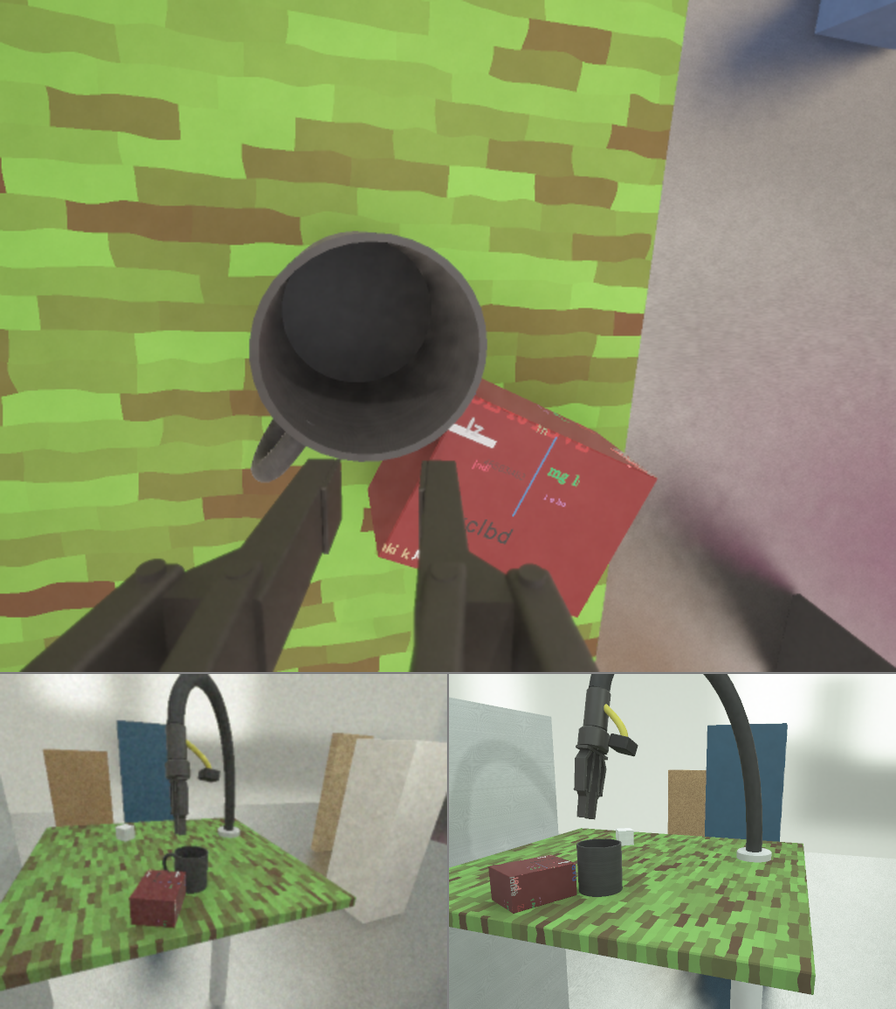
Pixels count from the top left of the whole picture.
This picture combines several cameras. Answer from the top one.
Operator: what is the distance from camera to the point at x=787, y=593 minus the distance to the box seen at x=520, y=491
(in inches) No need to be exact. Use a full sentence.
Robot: Behind the box seen at x=520, y=491, at a greater camera distance, sits the point at x=787, y=593, by 61 inches.
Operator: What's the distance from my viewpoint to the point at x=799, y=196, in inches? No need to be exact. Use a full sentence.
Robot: The point at x=799, y=196 is at a depth of 56 inches.
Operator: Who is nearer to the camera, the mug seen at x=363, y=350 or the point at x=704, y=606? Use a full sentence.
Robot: For the mug seen at x=363, y=350 versus the point at x=704, y=606, closer to the camera is the mug seen at x=363, y=350.
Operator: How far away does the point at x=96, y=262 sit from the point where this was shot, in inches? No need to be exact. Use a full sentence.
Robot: The z-distance from the camera to the point at x=96, y=262 is 9 inches.
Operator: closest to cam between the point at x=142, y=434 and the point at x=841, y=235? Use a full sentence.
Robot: Of the two, the point at x=142, y=434 and the point at x=841, y=235, the one nearest the camera is the point at x=142, y=434.
